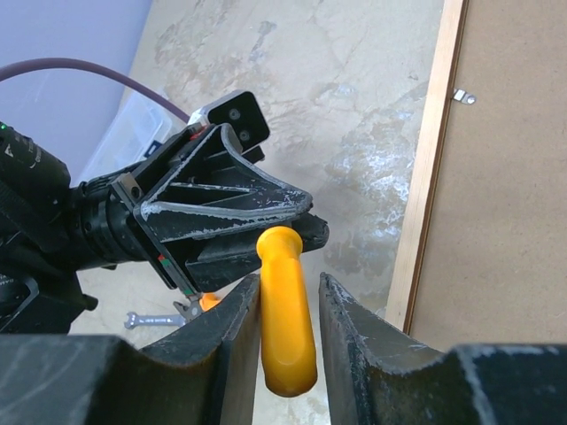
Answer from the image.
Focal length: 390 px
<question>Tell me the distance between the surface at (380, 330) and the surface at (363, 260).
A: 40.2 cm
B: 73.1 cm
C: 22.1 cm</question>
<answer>C</answer>
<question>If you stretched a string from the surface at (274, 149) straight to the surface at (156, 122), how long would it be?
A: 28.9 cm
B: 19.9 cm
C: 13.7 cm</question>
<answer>B</answer>
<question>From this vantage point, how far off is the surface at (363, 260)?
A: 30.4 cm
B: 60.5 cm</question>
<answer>A</answer>
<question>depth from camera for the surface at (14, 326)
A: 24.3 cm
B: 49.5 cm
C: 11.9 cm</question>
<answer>A</answer>
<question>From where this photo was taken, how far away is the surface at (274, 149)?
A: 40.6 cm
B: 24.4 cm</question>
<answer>A</answer>
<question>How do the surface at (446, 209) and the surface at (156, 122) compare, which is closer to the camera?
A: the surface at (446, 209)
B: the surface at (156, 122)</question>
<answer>A</answer>
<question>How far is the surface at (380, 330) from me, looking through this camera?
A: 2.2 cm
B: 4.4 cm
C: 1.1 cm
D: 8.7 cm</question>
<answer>D</answer>
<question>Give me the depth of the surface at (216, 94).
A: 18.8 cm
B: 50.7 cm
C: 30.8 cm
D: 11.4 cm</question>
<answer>B</answer>
